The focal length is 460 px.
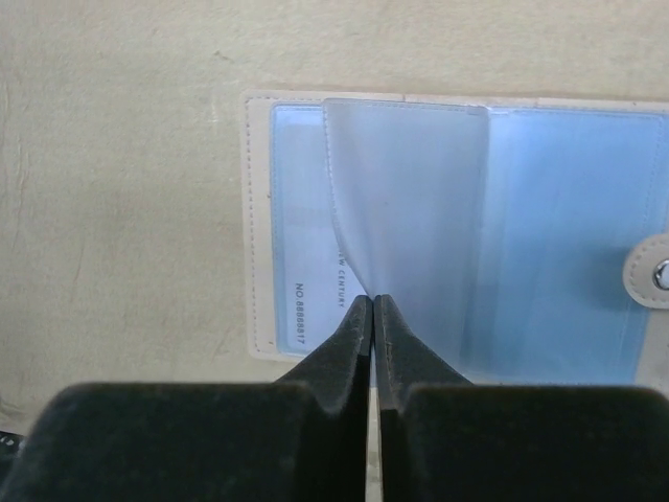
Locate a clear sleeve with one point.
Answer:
[408, 188]

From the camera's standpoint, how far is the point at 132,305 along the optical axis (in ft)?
0.677

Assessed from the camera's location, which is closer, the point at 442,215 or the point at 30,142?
the point at 442,215

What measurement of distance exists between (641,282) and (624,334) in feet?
0.065

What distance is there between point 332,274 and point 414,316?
1.40 inches

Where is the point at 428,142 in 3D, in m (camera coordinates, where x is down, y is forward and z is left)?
(-0.037, 0.153, -0.032)

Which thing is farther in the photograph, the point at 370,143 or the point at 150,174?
the point at 150,174

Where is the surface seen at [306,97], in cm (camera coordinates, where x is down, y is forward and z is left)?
(-5.5, 16.4, 0.9)

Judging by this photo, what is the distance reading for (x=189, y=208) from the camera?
187 millimetres

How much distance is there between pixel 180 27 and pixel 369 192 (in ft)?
0.301

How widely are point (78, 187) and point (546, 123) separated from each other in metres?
0.184

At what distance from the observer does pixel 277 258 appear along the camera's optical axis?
182 millimetres

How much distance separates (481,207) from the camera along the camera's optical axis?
6.06 inches

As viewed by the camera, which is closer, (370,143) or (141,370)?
(370,143)

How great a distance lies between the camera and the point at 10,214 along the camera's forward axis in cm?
21.1

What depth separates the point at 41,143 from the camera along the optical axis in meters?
0.198

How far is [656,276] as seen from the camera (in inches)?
5.71

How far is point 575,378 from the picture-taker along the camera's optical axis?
160 mm
